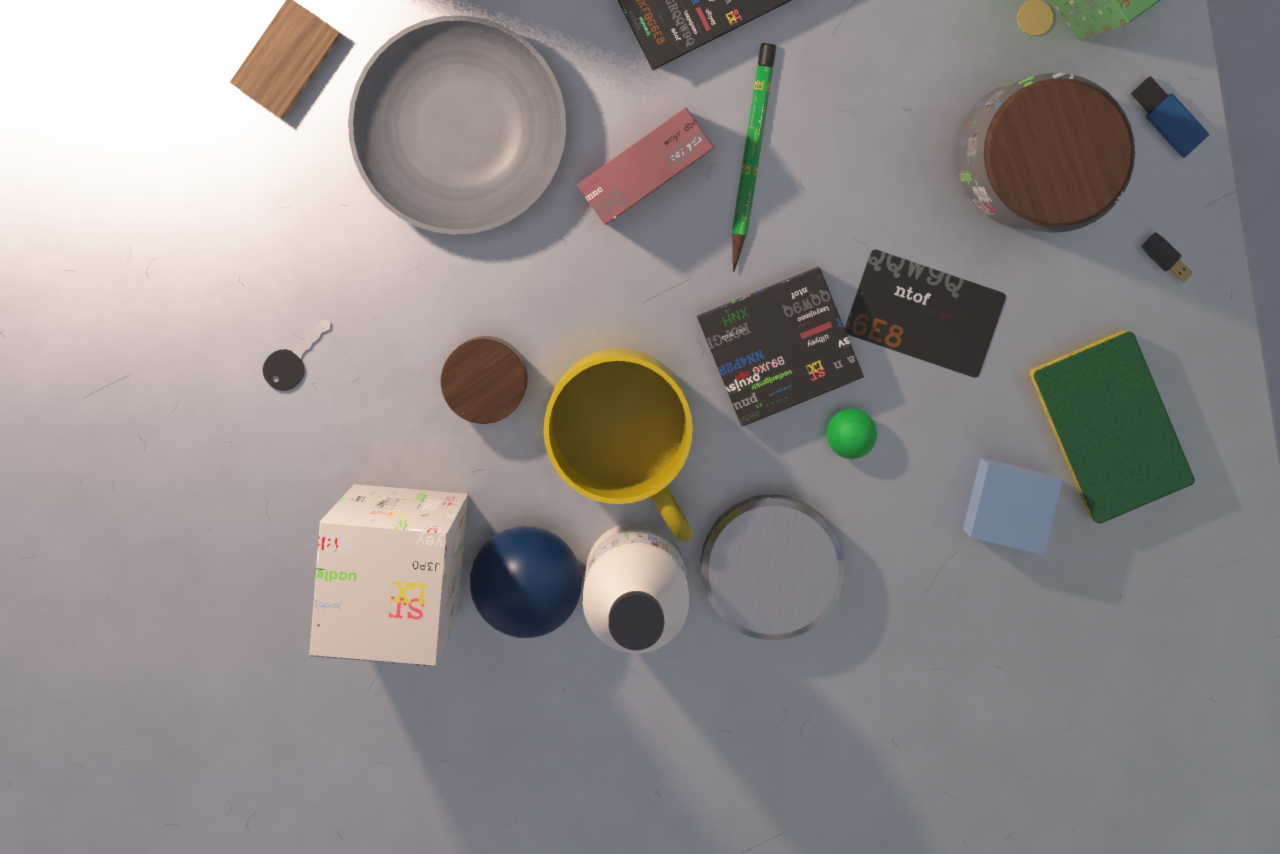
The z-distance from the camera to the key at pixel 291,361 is 196 centimeters.
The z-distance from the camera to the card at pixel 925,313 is 196 centimeters.
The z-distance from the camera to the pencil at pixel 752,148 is 195 centimeters.
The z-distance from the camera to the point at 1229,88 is 289 centimeters.
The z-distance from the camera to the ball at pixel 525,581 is 191 centimeters.
